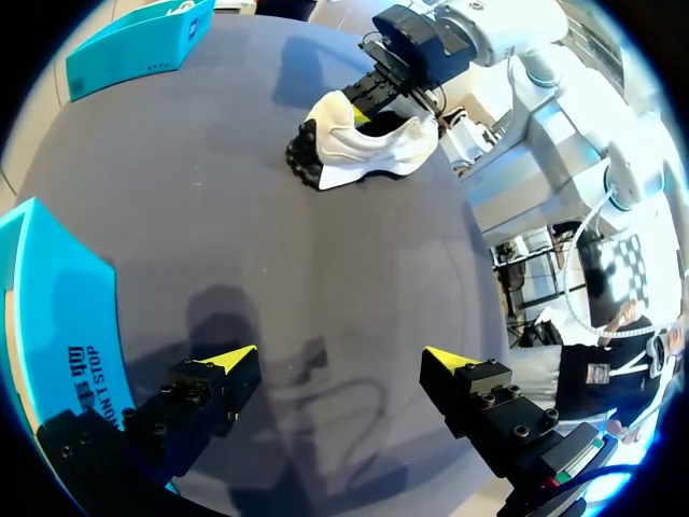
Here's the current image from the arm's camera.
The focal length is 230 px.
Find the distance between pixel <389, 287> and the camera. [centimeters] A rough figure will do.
29 cm

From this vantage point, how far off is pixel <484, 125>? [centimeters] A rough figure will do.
201 cm

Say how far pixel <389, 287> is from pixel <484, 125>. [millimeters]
2961 mm

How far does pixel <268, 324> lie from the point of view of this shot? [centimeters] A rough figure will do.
21 cm

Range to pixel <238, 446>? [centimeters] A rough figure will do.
15 cm

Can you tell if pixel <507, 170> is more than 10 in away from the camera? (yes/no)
yes

